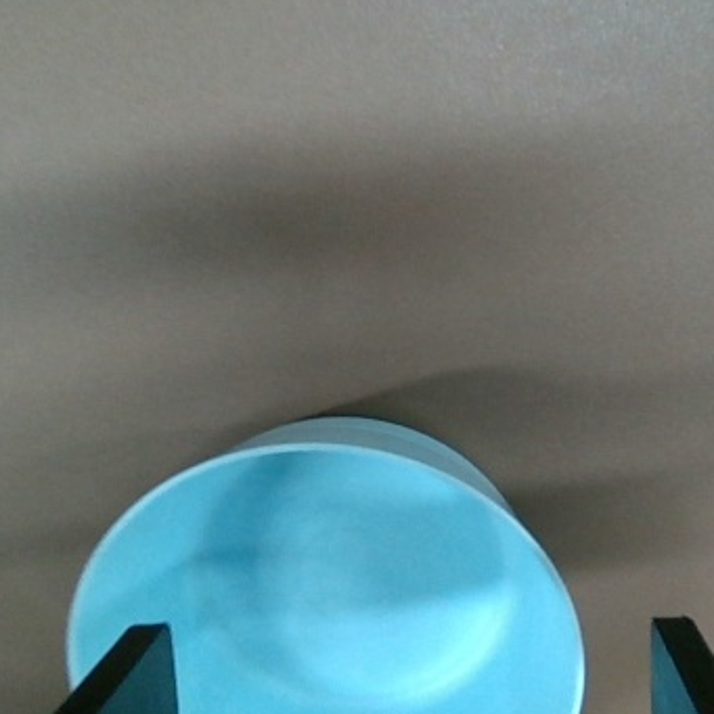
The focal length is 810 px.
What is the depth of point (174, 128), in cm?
19.9
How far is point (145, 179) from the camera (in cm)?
20.3
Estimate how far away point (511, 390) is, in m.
0.22
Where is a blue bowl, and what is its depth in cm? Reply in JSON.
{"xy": [363, 608], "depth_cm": 23.5}
